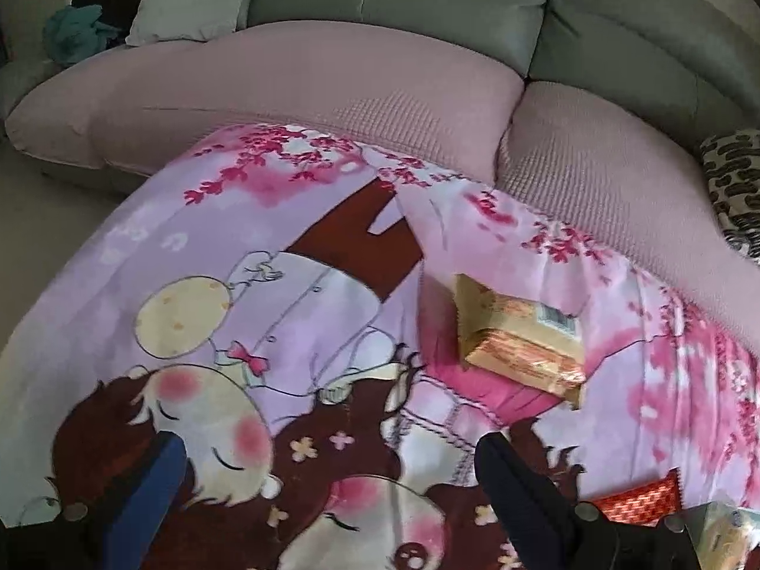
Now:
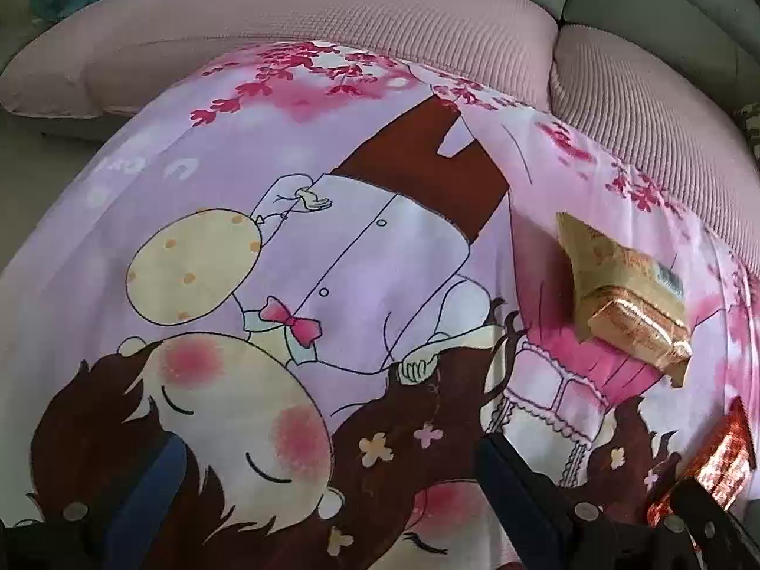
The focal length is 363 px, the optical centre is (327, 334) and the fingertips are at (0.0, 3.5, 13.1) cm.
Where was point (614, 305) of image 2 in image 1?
[490, 344]
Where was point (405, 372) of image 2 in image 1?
[325, 395]
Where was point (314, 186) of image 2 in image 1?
[271, 261]
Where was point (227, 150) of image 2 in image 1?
[210, 228]
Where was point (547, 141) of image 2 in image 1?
[471, 210]
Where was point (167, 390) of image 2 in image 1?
[161, 403]
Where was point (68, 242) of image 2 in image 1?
[86, 291]
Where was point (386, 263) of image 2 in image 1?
[317, 319]
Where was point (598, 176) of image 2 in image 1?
[515, 237]
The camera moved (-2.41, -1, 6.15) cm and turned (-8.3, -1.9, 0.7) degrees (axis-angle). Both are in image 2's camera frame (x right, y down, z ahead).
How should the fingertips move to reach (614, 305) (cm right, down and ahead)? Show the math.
Same point in image 1: (490, 344)
Lens distortion: too large to triangulate
Estimated depth ~ 11.2 cm
Right of the camera ~ 11.5 cm
Down from the camera ~ -1.2 cm
From the fingertips = (right, down, depth) - fingertips = (11.5, -1.2, 11.2) - (0.0, 3.5, 13.1) = (11.5, -4.7, -1.9) cm
Would closing now pinch that exact spot? no
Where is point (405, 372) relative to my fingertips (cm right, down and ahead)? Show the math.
Same point in image 1: (325, 395)
Lens distortion: small
Corrected for the turn = (325, 395) rotated by (8.3, 1.9, -0.7) degrees = (337, 342)
Parallax in x = 337 - 405 = -68 px
Pixels from centre = 337 - 327 = 10 px
Depth = (focal length * move right - pixels from centre * move ahead) / parallax = (363 * (-2.41) - 10 * 6.15) / (-68) = (-874.83 - 61.5) / (-68) = -936.33 / (-68) = 13.8 cm
Right of the camera = (x - centre x) * depth / focal length = (405 - 327) * 13.8 / 363 = 3.0 cm
Down from the camera = (y - centre y) * depth / focal length = (372 - 334) * 13.8 / 363 = 1.4 cm
From the fingertips = (right, down, depth) - fingertips = (3.0, 1.4, 13.8) - (0.0, 3.5, 13.1) = (3.0, -2.1, 0.7) cm
Would closing now pinch that exact spot? maybe
